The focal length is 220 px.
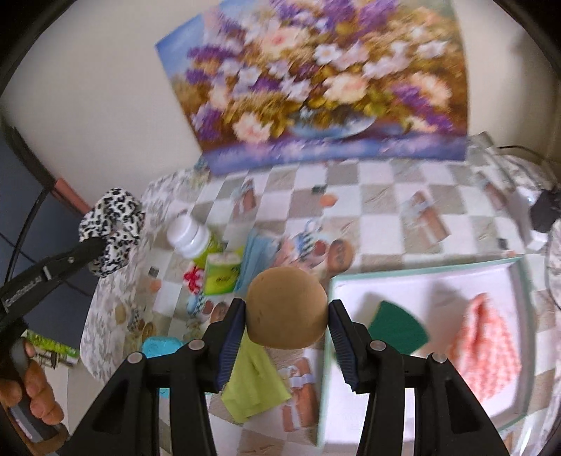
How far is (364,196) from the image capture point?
335 mm

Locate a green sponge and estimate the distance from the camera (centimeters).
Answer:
(398, 328), 19.9 centimeters

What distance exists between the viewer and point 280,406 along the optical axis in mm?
221

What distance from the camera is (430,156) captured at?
326mm

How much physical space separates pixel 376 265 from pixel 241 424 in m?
0.290

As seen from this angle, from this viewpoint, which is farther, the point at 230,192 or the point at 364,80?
the point at 230,192

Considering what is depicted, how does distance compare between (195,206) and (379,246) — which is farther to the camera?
(195,206)

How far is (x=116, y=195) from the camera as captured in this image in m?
0.138

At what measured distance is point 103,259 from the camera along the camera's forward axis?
13.8 centimetres

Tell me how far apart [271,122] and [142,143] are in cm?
50.6

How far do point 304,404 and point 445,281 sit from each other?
0.786 ft

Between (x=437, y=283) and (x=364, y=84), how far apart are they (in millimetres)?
336

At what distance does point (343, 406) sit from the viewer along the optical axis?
197mm

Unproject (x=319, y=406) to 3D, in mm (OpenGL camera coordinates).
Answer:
(43, -194, -208)

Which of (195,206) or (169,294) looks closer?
(169,294)

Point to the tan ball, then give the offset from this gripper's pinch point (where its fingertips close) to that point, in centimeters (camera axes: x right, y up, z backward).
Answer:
(287, 307), offset (0.0, 0.5, 1.9)

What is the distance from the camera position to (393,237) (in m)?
0.283

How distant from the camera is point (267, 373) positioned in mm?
242

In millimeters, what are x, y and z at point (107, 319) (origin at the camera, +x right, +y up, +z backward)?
(-473, -193, -407)

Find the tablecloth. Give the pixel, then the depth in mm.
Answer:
(382,224), 300 mm
